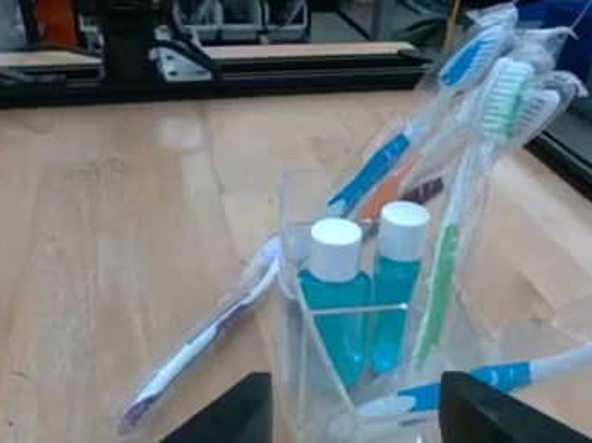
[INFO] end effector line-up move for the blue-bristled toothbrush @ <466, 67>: Right: 0.06 m, up: 0.06 m.
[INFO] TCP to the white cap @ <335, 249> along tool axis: 0.13 m.
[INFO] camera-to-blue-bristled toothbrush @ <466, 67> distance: 0.24 m.
